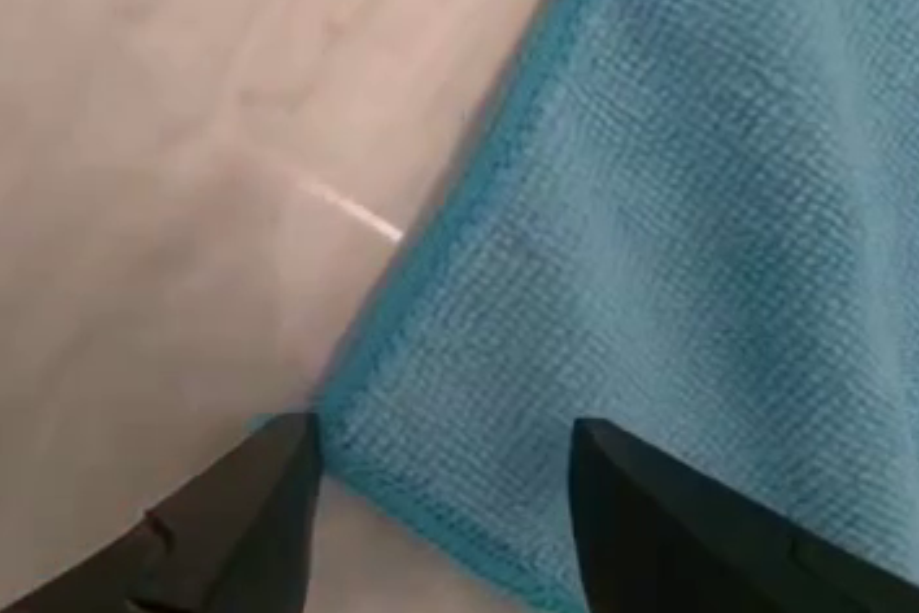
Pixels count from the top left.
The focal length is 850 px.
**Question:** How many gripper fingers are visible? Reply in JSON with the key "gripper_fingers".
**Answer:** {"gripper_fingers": 2}

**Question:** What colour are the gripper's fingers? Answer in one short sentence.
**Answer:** The gripper's fingers are black.

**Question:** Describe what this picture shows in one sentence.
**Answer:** A blue textured cloth with a stitched border lies on a beige, marbled surface, with two dark gripper fingers reaching in at the bottom.

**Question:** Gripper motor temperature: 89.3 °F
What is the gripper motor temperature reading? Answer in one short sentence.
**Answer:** The gripper motor temperature is 89.3 °F.

